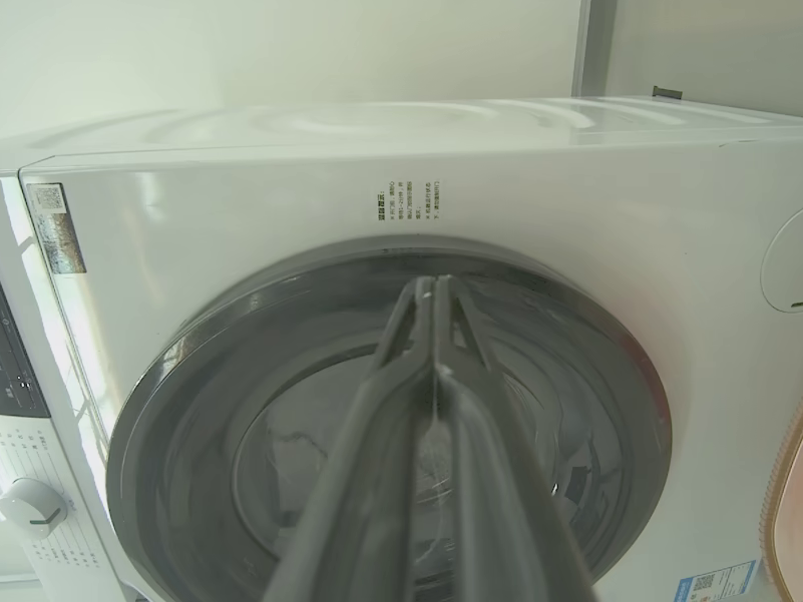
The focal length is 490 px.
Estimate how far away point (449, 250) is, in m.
0.374
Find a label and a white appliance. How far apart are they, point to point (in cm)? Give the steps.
Label: at (409, 199), depth ≈ 38.4 cm
White appliance: at (681, 209), depth ≈ 42.0 cm
Gap in the image plane ≈ 22.8 cm
Depth gap = 42.0 - 38.4 = 3.6 cm
Distance = √(gap in the image plane² + depth gap²) = √(22.8² + 3.6²) = 23.1 cm
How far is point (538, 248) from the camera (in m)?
0.411
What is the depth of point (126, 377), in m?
0.402
